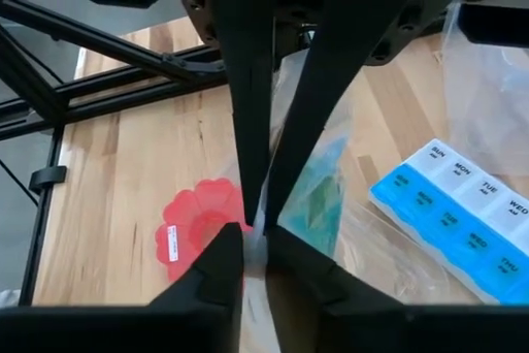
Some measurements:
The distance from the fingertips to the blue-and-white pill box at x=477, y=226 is twenty-eight centimetres.
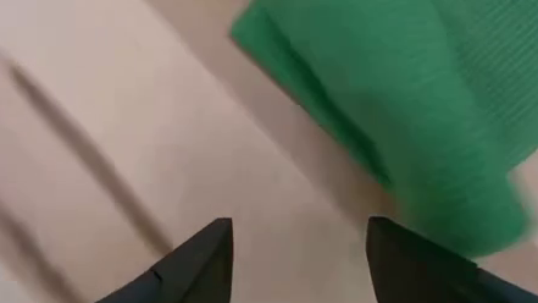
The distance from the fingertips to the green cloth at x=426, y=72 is five centimetres.
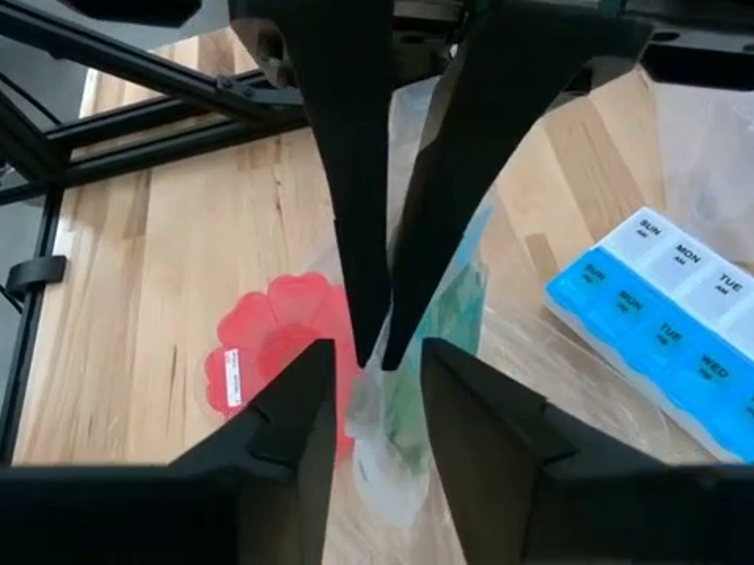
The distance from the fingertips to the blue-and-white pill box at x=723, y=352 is twenty-seven centimetres.
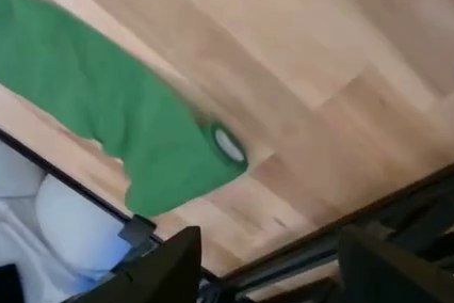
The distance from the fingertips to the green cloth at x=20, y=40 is twenty-five centimetres.
